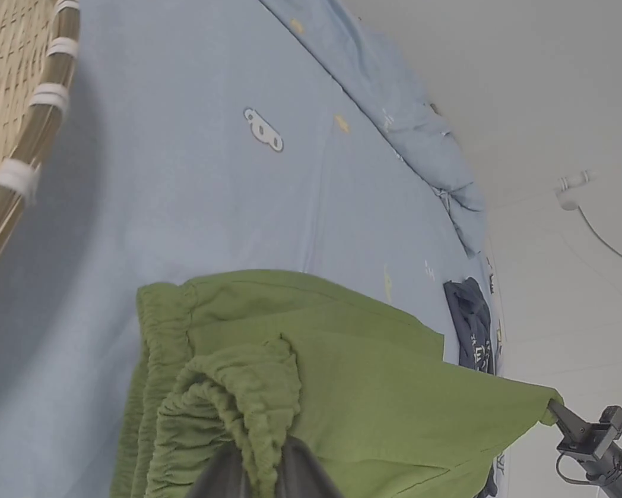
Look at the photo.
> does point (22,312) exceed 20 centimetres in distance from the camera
No
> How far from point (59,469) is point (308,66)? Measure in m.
About 0.525 metres.
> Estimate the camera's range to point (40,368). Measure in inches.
It's 3.9 inches away.
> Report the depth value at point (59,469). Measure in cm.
Roughly 8.8 centimetres from the viewpoint.
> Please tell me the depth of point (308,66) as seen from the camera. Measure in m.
Around 0.436 metres.
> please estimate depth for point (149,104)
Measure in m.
Somewhere near 0.194 metres.
